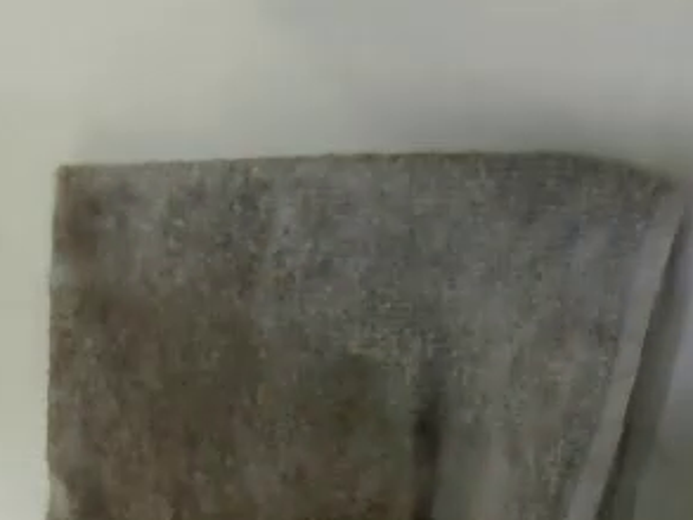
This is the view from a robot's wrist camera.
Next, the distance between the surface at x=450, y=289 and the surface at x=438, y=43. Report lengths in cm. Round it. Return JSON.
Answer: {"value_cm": 6}
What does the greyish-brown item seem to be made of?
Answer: Soft, fuzzy fabric
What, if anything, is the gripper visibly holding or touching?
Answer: No gripper is clearly visible in the photo, so it cannot be seen holding or touching anything.
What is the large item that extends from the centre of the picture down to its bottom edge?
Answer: It appears to be a greyish-brown cloth, such as a towel.
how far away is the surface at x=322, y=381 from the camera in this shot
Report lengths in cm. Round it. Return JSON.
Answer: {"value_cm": 20}
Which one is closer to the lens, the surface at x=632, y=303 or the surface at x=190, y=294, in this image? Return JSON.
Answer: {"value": "surface at x=632, y=303"}
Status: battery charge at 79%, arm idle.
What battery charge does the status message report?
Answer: The status message reports a battery charge of 79%.
